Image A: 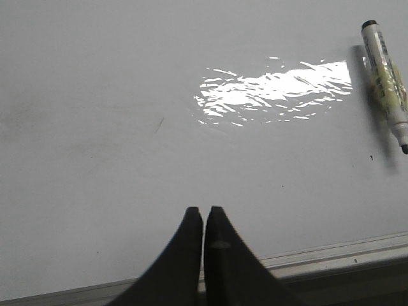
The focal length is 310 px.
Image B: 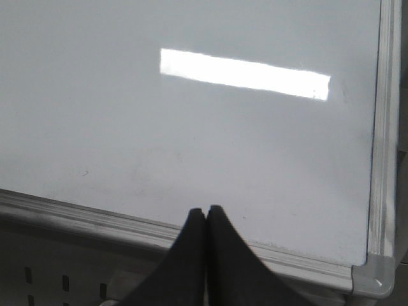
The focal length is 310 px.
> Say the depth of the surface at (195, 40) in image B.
27.7 centimetres.
